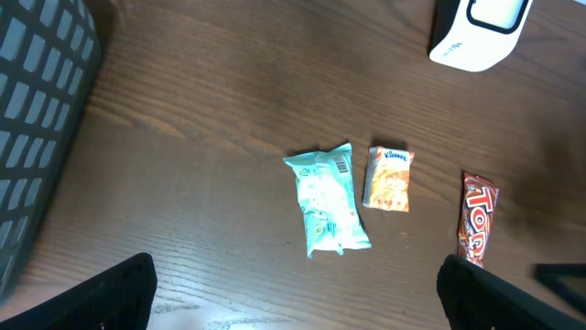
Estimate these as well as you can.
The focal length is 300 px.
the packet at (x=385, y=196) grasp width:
0.049 m.
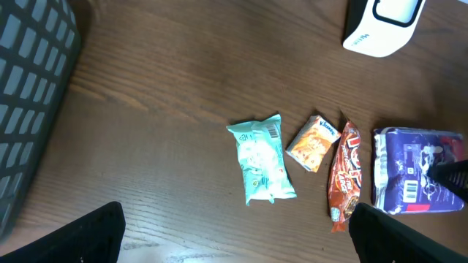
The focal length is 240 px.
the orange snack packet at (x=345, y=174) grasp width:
0.043 m.
